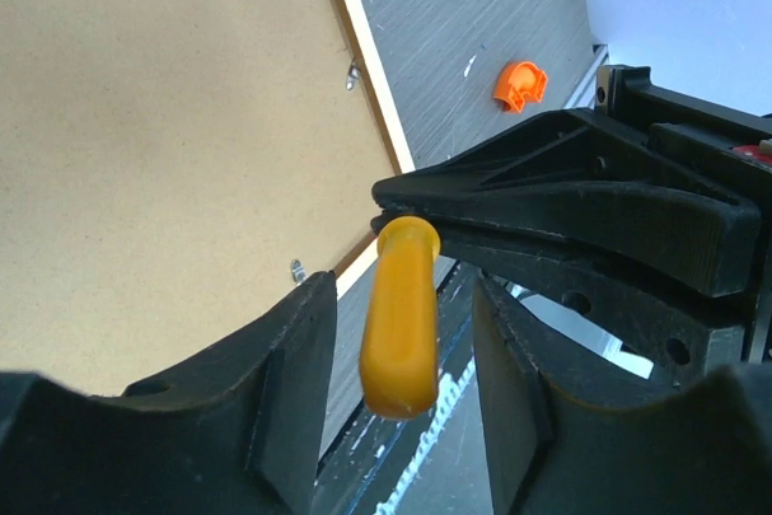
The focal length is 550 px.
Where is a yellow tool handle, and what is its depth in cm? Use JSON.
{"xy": [397, 361], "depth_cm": 11.1}
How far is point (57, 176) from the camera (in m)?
0.244
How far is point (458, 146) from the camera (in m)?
0.515
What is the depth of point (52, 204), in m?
0.244
